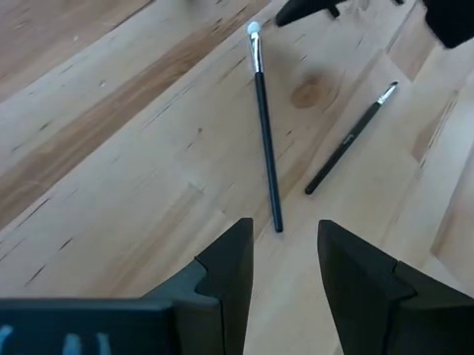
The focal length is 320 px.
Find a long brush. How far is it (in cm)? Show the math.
Position in the image: (265, 128)
Endpoints: (253, 21), (276, 231)
Apparent span = √((276 - 253)² + (231 - 21)²) = 211 px
Actual span ≈ 14.6 cm
Distance from the camera = focal length × actual span / apparent span = 320 × 14.6 / 211 = 22.1 cm
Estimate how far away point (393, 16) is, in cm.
29.4
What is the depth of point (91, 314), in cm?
3.4
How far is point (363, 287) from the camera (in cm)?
7.2
